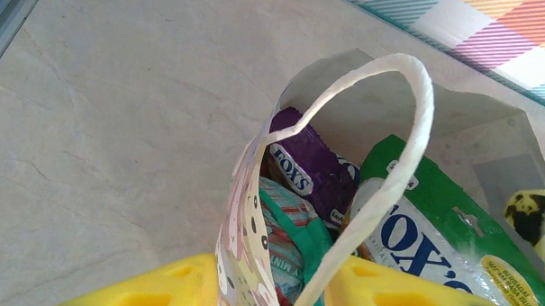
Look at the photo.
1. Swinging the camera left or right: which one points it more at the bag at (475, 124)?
right
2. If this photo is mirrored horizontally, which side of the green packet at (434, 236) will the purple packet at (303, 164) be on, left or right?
right
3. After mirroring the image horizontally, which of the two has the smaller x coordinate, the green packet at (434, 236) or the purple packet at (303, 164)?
the green packet
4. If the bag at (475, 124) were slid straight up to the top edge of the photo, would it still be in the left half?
no
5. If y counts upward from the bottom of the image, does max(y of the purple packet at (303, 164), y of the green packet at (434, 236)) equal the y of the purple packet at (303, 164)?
yes
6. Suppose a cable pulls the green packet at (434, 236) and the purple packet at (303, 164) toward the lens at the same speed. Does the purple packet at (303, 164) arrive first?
no
